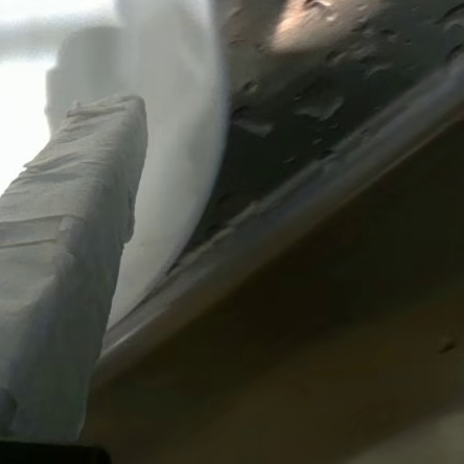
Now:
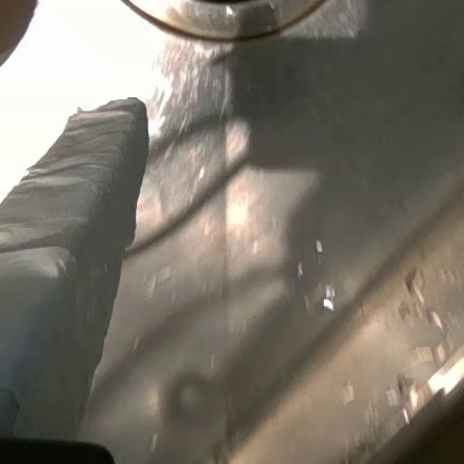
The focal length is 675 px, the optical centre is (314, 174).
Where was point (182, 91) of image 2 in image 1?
out of view
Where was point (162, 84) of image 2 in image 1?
out of view
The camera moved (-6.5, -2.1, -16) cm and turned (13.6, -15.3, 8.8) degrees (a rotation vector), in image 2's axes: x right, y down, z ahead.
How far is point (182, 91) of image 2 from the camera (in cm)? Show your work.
In image 1: out of view, so can't triangulate
Estimated depth ≈ 29.3 cm
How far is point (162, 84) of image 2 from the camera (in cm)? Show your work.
In image 1: out of view, so can't triangulate
Estimated depth ≈ 29.1 cm
